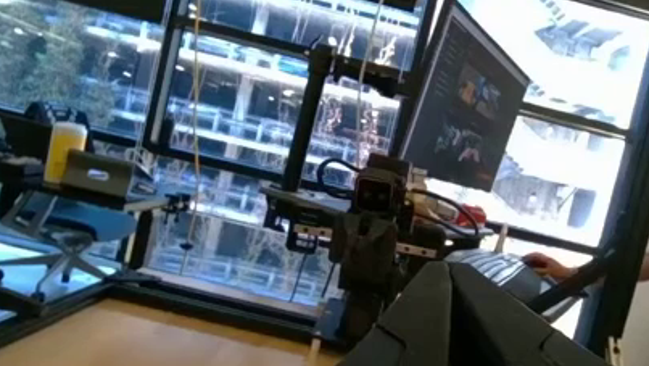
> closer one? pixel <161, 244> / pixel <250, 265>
pixel <161, 244>
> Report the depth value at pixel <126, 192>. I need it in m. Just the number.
2.03
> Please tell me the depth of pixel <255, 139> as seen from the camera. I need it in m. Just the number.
3.30
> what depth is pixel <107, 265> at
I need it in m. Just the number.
3.43
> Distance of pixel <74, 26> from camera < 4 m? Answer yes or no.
Yes
